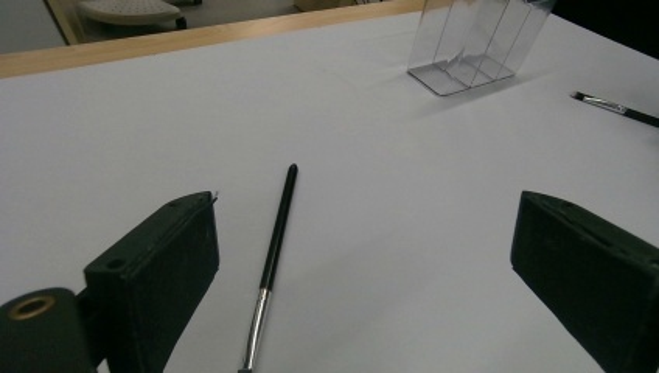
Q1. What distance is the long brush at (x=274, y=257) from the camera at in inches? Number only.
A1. 7.8

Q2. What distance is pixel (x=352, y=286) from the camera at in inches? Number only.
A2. 7.6

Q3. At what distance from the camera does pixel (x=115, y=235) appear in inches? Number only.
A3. 7.9

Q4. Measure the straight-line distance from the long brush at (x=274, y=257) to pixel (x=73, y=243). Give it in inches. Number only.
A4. 4.6

